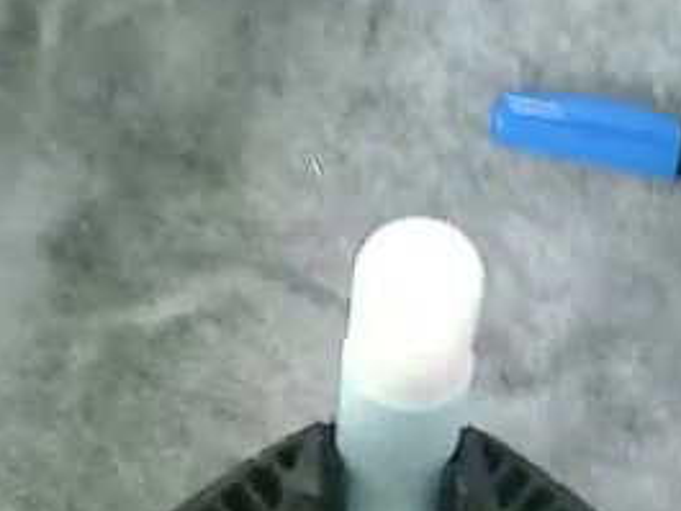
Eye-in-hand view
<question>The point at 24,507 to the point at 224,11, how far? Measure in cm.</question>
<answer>12.6 cm.</answer>
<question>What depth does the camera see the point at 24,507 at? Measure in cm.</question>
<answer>28.5 cm.</answer>
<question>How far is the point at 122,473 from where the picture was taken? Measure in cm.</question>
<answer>27.9 cm.</answer>
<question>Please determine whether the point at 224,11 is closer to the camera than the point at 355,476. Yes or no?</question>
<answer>No.</answer>
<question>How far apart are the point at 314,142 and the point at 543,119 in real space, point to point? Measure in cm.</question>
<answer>5.2 cm.</answer>
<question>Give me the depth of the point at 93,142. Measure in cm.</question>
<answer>27.2 cm.</answer>
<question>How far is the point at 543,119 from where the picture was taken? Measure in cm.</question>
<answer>24.2 cm.</answer>
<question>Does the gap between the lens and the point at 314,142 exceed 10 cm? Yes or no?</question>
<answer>Yes.</answer>
